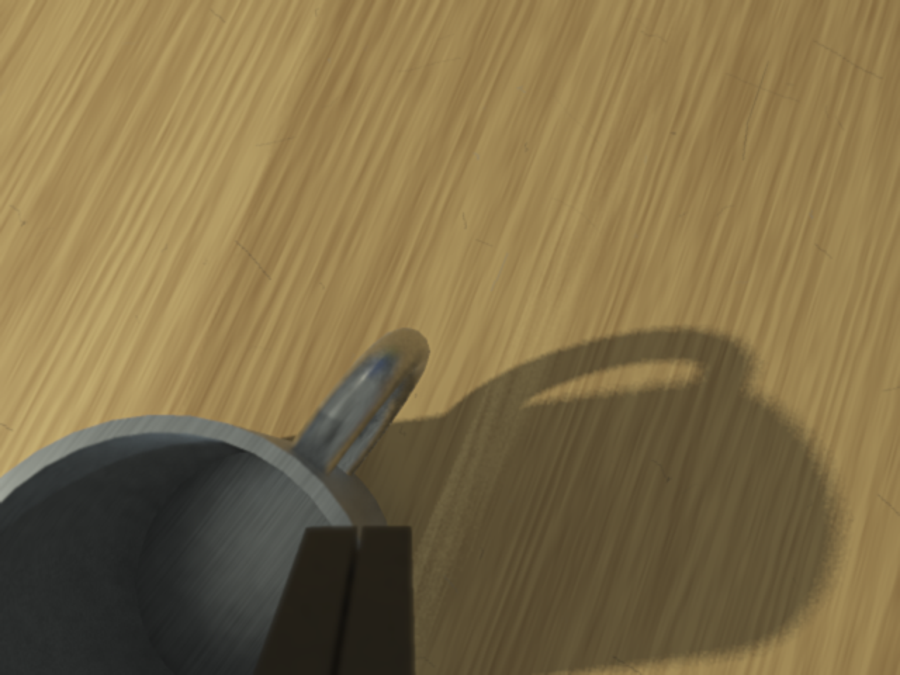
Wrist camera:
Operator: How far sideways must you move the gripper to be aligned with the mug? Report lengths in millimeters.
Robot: Left 63 millimetres
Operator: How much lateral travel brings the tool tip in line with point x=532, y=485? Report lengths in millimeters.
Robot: Right 38 millimetres
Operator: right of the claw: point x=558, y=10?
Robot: Yep
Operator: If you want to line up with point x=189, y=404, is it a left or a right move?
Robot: Left
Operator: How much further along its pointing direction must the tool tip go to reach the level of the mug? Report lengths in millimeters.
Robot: About 95 millimetres
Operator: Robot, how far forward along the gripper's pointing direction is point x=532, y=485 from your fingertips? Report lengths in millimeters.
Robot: About 108 millimetres
